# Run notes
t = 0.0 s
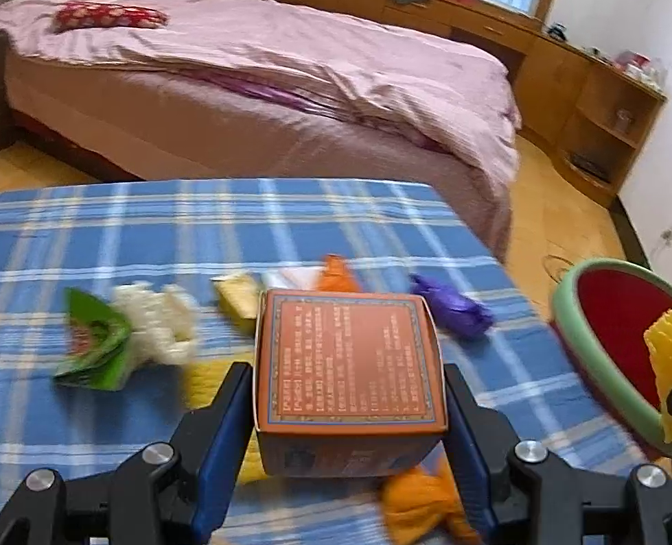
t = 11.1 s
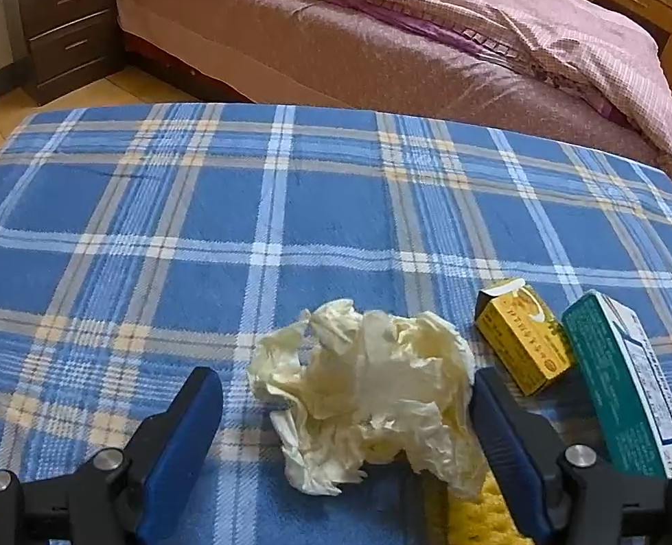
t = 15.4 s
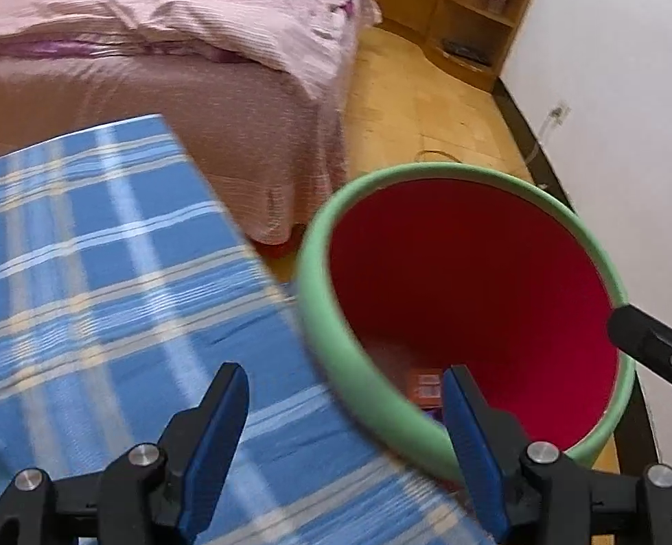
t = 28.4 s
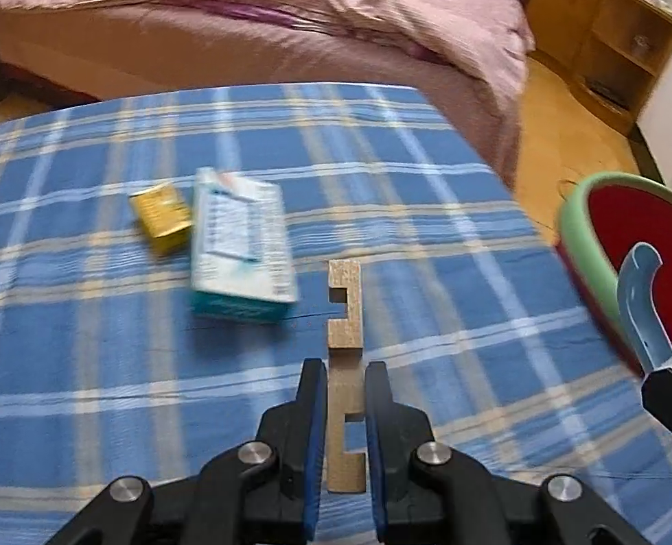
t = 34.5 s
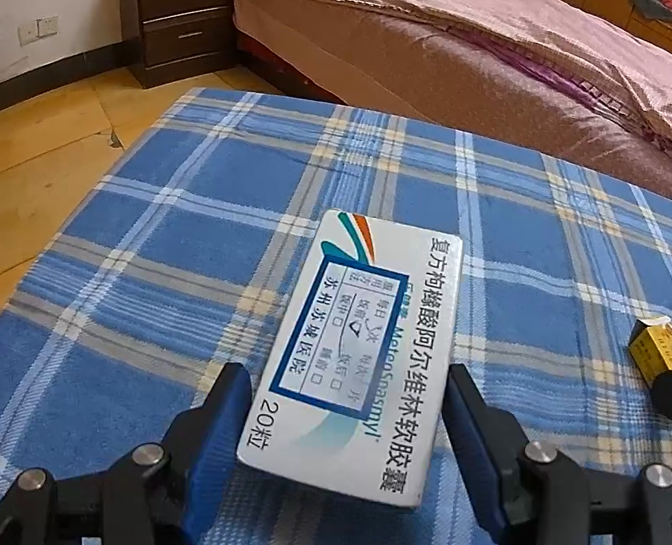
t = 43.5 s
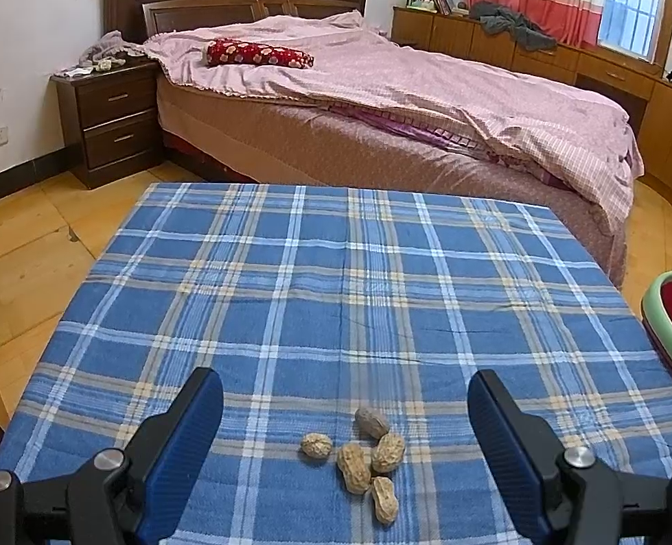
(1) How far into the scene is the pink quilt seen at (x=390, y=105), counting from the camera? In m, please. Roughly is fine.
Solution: 1.11 meters
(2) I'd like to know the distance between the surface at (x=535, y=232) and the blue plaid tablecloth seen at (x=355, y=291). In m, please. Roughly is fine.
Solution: 0.28 meters
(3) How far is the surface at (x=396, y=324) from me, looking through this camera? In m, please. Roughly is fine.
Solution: 0.34 meters
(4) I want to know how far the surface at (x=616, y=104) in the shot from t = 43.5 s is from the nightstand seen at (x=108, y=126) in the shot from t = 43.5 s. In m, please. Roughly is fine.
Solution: 2.48 meters
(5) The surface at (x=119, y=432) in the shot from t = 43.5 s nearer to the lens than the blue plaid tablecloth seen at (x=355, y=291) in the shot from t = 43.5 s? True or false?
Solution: true
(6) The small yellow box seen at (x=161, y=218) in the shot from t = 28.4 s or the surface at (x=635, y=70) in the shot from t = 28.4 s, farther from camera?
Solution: the surface at (x=635, y=70) in the shot from t = 28.4 s
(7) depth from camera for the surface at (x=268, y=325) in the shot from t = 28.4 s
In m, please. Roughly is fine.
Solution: 0.21 meters
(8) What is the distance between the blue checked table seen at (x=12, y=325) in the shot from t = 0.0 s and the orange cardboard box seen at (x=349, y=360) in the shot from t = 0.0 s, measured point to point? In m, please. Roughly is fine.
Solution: 0.27 meters
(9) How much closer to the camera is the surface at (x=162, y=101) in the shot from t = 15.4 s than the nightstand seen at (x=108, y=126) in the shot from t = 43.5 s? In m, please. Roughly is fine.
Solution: 0.90 meters
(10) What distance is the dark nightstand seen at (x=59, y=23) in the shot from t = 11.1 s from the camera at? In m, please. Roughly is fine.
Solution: 1.09 meters
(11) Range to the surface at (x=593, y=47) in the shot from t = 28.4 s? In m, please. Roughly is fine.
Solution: 1.99 meters
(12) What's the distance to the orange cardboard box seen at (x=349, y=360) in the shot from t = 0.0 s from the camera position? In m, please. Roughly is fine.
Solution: 0.11 meters
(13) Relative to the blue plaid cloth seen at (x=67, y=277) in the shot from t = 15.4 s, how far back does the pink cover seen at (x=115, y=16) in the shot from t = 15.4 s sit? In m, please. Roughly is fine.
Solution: 0.41 meters
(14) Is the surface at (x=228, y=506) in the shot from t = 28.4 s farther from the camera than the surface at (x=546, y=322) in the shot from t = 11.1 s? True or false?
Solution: false
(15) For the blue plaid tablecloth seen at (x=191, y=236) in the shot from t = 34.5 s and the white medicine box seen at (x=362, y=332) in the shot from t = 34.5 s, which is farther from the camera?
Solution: the blue plaid tablecloth
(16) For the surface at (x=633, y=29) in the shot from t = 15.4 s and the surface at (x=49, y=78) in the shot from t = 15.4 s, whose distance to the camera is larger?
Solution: the surface at (x=633, y=29) in the shot from t = 15.4 s
